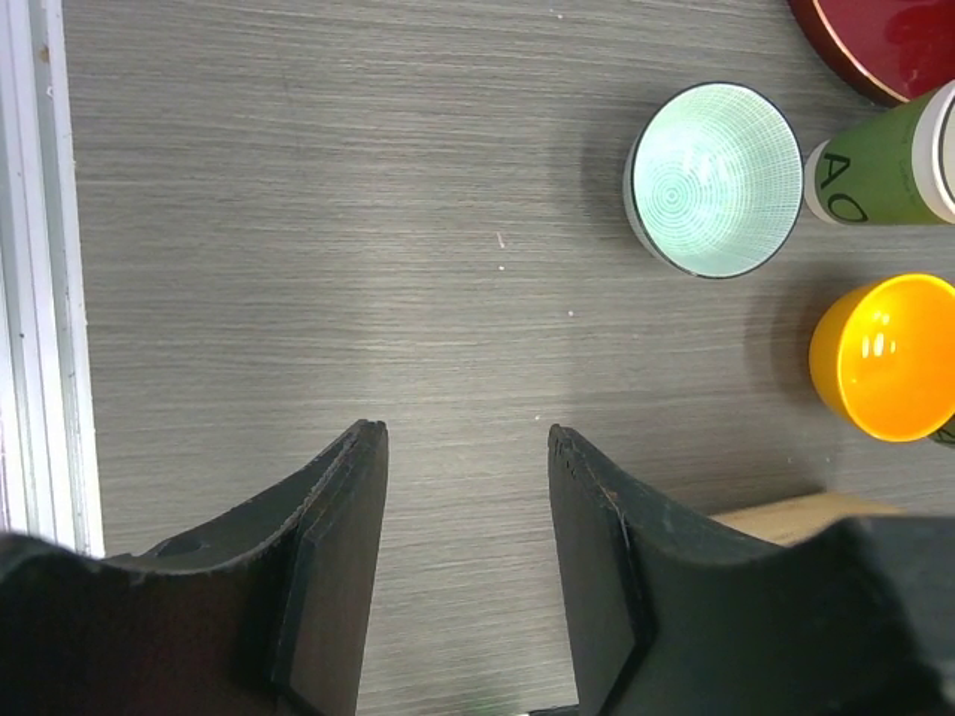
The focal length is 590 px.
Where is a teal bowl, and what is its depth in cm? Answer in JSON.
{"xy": [714, 164], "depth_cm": 38.0}
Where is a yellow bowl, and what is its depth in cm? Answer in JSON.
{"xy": [884, 342], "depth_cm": 41.8}
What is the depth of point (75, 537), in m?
0.344
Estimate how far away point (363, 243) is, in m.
0.358
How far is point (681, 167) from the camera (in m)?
0.380
